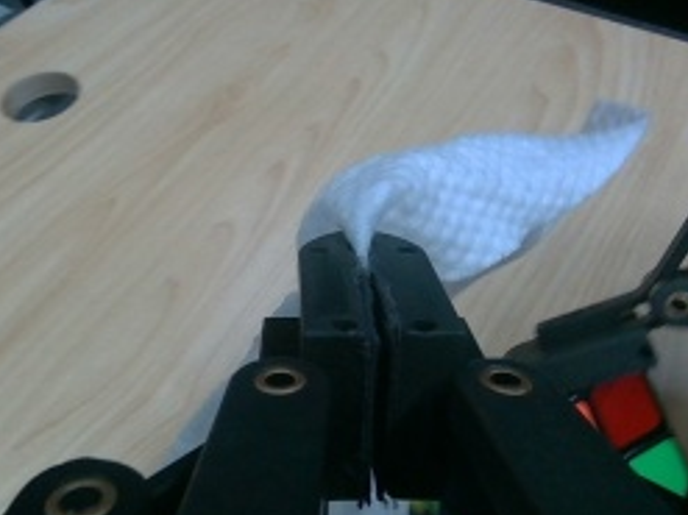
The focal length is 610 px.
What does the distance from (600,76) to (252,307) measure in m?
0.259

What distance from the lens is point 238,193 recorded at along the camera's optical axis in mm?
319

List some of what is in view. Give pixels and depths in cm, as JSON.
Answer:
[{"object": "white cloth", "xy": [469, 193], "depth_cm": 11.5}]

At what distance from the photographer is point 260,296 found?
0.281 m

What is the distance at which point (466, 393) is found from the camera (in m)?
0.070

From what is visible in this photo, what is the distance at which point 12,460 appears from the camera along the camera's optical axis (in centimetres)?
23.3

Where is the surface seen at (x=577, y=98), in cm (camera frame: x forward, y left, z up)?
(36.7, -13.7, 9.4)

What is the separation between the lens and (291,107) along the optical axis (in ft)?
1.183

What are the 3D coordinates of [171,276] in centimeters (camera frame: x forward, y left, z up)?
(28.7, 8.4, -0.9)

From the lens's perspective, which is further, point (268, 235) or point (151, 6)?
point (151, 6)

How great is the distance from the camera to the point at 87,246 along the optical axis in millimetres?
297

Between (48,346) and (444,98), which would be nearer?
(48,346)

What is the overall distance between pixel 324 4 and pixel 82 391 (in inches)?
12.15

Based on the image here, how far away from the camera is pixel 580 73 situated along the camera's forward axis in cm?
38.0

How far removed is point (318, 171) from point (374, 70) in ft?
0.303

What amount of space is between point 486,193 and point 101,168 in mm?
270

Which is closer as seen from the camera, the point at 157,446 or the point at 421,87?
the point at 157,446

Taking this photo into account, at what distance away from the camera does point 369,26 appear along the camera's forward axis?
0.410m
